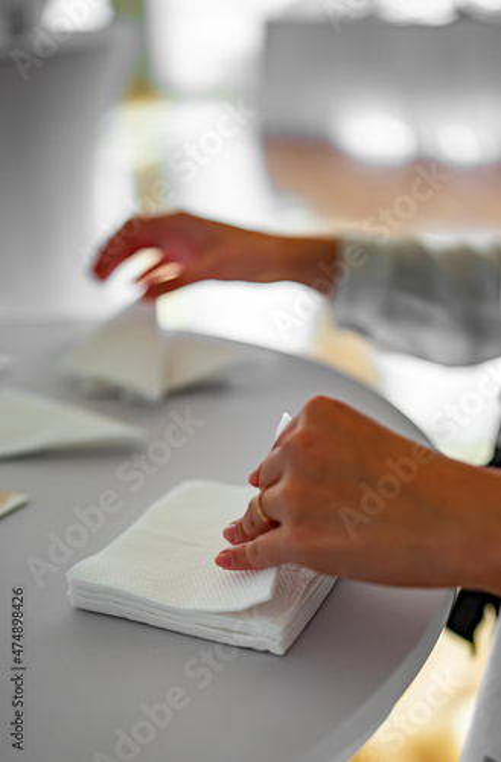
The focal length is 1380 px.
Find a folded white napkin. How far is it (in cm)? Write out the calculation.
Pixel: (192, 575)
Edges: (79, 563), (320, 602)
Span in pixels = √((320 − 79)² + (602 − 563)²) = 244 px
True span ≈ 16.5 cm
Depth = focal length × true span ÷ span in pixels = 1380 × 16.5 ÷ 244 = 93.3 cm
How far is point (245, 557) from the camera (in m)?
0.925
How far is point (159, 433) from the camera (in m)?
1.153
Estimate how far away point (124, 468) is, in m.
1.101
